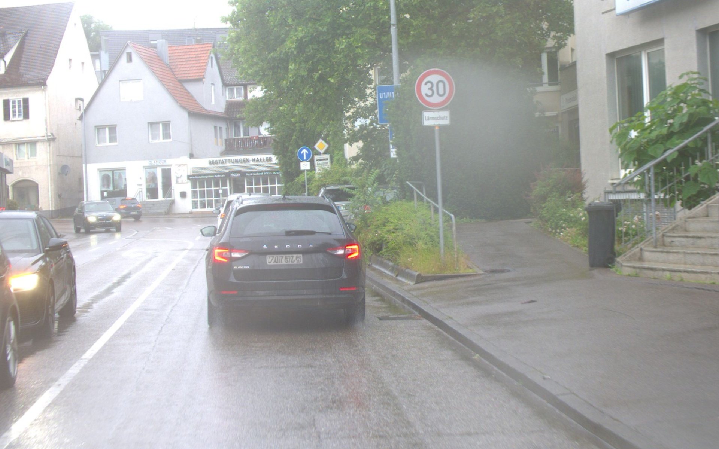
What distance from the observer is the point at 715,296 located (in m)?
13.9

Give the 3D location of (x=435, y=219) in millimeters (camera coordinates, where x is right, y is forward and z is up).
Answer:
(1367, 22444, 5)

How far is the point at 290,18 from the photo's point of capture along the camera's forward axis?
36299 millimetres

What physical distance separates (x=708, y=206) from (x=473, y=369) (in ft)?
26.4

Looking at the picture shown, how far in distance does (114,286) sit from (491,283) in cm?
740

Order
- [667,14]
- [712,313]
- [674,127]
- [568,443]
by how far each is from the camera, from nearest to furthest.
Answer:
[568,443], [712,313], [674,127], [667,14]

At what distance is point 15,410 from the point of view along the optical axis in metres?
9.57

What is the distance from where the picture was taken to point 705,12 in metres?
20.7

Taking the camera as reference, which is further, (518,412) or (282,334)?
(282,334)

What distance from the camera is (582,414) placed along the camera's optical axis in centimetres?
858

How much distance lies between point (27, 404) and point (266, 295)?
147 inches

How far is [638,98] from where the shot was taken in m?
24.3

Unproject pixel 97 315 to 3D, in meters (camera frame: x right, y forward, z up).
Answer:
(-3.42, 16.86, -1.25)

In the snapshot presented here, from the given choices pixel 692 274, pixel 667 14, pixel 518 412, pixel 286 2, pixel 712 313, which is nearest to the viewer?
pixel 518 412

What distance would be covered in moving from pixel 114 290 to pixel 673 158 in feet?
31.1

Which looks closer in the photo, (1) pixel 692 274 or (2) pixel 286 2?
(1) pixel 692 274

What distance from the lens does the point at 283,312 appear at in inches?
525

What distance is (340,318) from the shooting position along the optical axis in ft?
45.5

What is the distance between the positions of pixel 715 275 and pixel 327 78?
21.1 m

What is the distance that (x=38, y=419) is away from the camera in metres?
9.17

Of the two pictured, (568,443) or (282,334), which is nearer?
(568,443)

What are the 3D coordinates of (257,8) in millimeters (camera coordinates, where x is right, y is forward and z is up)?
(-2600, 33318, 5461)

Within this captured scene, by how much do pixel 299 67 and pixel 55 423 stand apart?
26326 millimetres
